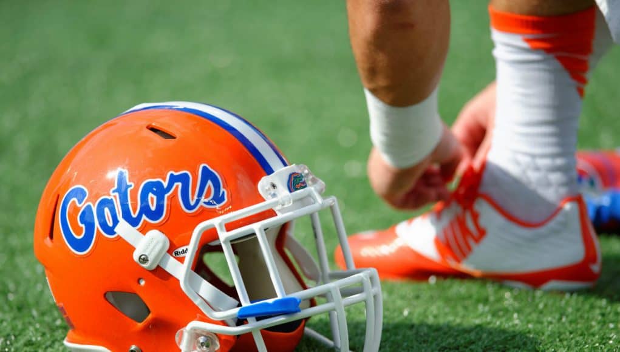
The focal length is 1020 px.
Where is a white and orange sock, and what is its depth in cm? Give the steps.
Position in the image: (536, 109)
Edges: (525, 221), (548, 18)
Apparent span = sqrt((548 - 525)**2 + (221 - 18)**2) = 204 px
True span ~ 22.9 cm
Depth = focal length * true span / apparent span = 1020 * 22.9 / 204 = 114.5 cm
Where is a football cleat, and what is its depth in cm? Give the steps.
Position in the image: (485, 244)
Edges: (338, 247), (597, 246)
Apparent span = sqrt((597 - 338)**2 + (247 - 246)**2) = 259 px
True span ~ 30.1 cm
Depth = focal length * true span / apparent span = 1020 * 30.1 / 259 = 118.5 cm
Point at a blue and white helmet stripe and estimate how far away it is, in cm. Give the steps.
Position in the image: (232, 126)
Edges: (136, 105), (288, 164)
Apparent span = sqrt((288 - 136)**2 + (164 - 105)**2) = 163 px
True span ~ 15.1 cm
Depth = focal length * true span / apparent span = 1020 * 15.1 / 163 = 94.5 cm
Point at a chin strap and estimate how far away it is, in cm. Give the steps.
Position in the image: (172, 264)
Edges: (117, 225), (231, 308)
Apparent span = sqrt((231 - 117)**2 + (308 - 225)**2) = 141 px
True span ~ 12.5 cm
Depth = focal length * true span / apparent span = 1020 * 12.5 / 141 = 90.4 cm
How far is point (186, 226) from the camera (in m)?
0.91
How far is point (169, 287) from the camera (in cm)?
91.1
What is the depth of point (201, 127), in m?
0.94
